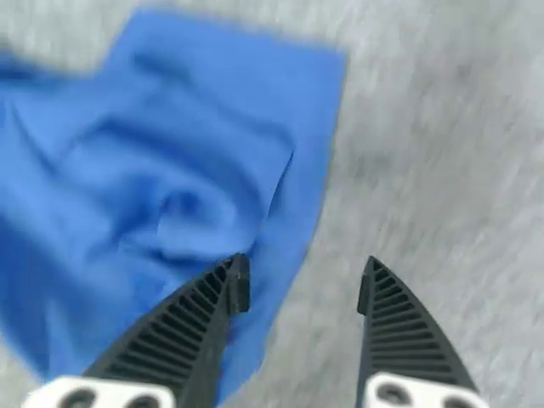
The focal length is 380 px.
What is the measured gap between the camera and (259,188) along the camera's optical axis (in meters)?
0.20

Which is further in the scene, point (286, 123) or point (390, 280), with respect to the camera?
point (286, 123)

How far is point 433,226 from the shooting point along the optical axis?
8.70 inches

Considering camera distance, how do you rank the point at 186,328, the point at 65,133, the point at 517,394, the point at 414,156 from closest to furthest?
the point at 186,328
the point at 65,133
the point at 414,156
the point at 517,394

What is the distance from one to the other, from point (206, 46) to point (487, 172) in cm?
16.9

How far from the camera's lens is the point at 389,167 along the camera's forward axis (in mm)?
211

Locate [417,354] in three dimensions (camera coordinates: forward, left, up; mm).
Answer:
(86, -30, -33)

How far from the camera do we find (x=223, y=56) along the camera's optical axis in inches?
7.55

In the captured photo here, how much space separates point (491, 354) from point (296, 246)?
0.15 metres

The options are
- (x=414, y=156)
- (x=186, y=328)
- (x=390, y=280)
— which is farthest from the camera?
(x=414, y=156)

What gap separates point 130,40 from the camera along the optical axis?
185mm

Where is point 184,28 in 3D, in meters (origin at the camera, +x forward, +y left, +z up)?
(0.187, 0.047, 0.086)

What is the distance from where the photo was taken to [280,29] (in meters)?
0.19

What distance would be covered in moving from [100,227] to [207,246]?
5.3 centimetres

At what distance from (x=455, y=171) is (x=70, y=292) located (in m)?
0.22

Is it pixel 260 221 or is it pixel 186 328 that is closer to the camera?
pixel 186 328

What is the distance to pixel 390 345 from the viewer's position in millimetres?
89

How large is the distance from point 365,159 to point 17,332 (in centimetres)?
20.3

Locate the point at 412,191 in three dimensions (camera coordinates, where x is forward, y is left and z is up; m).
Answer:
(0.215, -0.074, 0.007)

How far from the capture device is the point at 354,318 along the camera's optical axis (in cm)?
22.4

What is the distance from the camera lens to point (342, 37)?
198mm

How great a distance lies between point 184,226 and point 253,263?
43 millimetres
